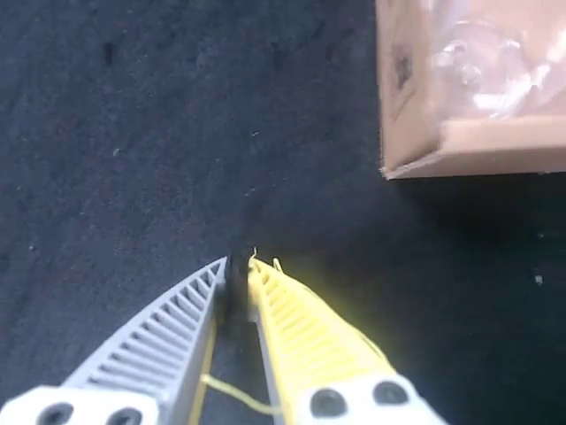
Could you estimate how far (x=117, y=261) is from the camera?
14.6 cm

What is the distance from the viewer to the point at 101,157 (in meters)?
0.150

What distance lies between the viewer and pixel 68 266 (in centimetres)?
14.8

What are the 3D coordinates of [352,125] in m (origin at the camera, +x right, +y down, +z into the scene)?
(0.029, -0.029, 0.144)

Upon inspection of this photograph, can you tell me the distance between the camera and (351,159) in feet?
0.468

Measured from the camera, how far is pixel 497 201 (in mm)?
137

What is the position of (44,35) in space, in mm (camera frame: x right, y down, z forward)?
(-89, -66, 157)

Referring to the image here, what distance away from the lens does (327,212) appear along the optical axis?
142 mm

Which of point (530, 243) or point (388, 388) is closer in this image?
point (388, 388)

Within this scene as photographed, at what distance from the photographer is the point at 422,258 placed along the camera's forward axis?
0.451 feet

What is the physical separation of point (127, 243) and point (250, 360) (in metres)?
0.060

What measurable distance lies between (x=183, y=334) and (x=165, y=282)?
5.0 centimetres

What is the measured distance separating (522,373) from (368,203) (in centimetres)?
7.4

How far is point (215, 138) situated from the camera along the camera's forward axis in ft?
0.483

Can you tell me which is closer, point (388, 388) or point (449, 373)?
point (388, 388)

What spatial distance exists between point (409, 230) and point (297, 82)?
0.066m

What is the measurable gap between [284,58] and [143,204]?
74 mm

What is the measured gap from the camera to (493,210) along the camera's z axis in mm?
137

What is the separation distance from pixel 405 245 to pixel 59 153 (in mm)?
131

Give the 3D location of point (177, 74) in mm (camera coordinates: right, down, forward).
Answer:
(-36, -49, 151)
